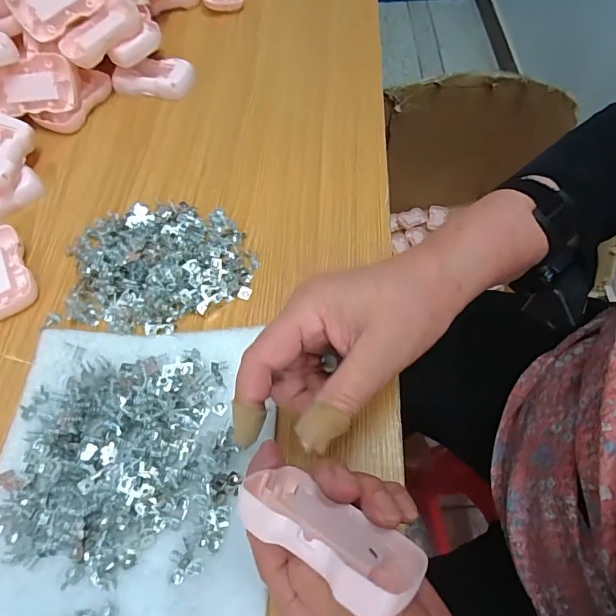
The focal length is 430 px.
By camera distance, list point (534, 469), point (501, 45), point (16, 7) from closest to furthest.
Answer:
point (534, 469) → point (16, 7) → point (501, 45)

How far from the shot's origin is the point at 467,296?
23.8 centimetres

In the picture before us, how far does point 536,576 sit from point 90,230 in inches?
18.29

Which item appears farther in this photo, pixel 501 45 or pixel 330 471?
pixel 501 45

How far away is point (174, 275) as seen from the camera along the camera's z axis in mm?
360

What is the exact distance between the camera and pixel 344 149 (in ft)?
1.456

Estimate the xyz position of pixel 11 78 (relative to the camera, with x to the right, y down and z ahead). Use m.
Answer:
(-0.304, -0.236, 0.454)

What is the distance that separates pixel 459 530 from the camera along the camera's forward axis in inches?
38.89

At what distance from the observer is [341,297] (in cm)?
22.3

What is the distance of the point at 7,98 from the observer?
46.4 centimetres

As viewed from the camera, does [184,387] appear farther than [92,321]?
No

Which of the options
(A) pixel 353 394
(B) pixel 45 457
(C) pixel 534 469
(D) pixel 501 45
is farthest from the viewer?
(D) pixel 501 45

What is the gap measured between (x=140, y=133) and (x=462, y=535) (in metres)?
1.017

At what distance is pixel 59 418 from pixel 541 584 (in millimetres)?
368

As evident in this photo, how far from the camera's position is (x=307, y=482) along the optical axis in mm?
241

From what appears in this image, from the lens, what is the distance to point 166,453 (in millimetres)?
293

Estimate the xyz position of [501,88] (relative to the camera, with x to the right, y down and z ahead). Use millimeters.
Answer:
(427, -483, 918)

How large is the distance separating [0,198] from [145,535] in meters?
0.341

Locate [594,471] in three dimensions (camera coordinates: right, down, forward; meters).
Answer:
(0.191, 0.109, 0.284)

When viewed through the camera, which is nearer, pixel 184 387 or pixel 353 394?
pixel 353 394

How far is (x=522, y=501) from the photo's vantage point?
1.122 ft

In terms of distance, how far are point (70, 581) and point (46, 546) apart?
26 millimetres

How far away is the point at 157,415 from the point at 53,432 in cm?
7.2
